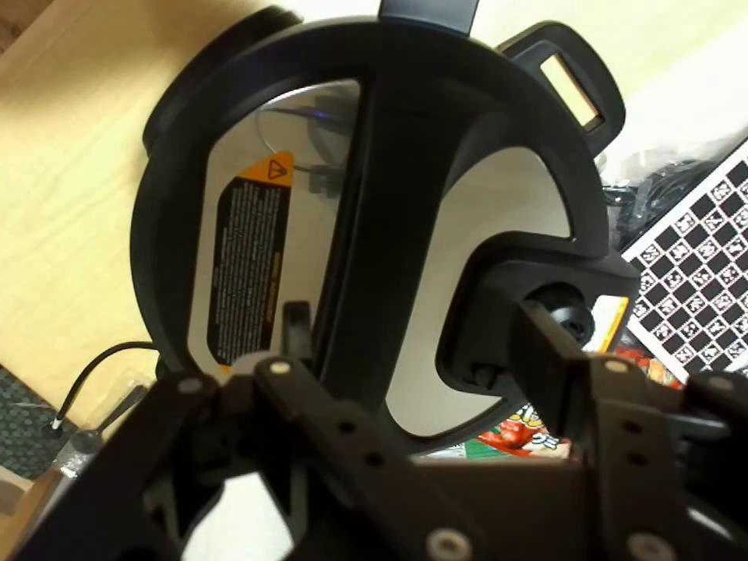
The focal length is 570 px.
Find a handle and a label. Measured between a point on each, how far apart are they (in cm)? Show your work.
Handle: at (548, 41), depth: about 28.9 cm
Label: at (254, 203), depth: about 29.3 cm
Offset across the image: about 17.0 cm
Depth offset = 29.3 - 28.9 = 0.4 cm
Distance = sqrt(offset across the image^2 + depth offset^2) = sqrt(17.0^2 + 0.4^2) = 17.0 cm
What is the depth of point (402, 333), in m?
0.272
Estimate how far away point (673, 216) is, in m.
0.529
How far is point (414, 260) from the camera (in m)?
0.258
